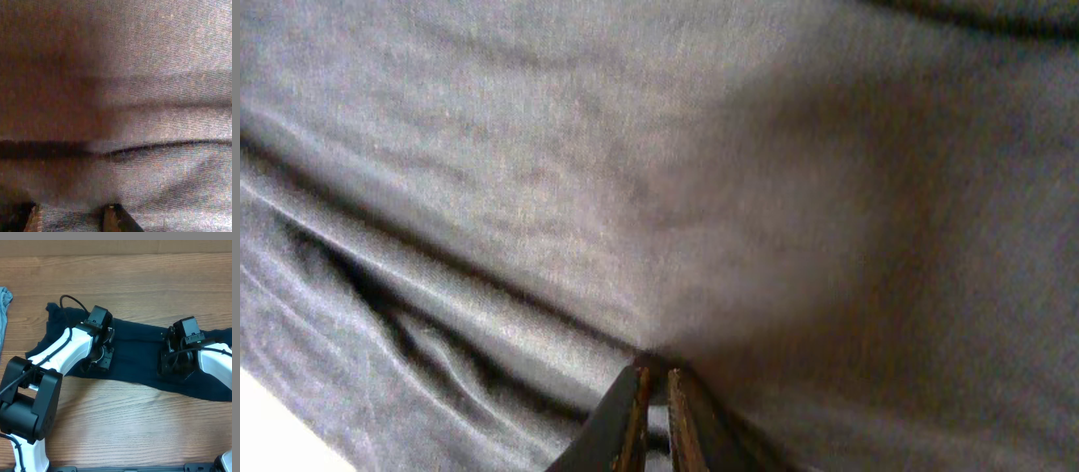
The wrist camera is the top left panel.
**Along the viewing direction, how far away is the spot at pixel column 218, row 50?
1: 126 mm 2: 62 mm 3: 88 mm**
3

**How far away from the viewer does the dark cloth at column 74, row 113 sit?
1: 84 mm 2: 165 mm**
1

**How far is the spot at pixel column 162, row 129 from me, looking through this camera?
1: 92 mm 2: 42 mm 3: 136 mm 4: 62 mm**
1

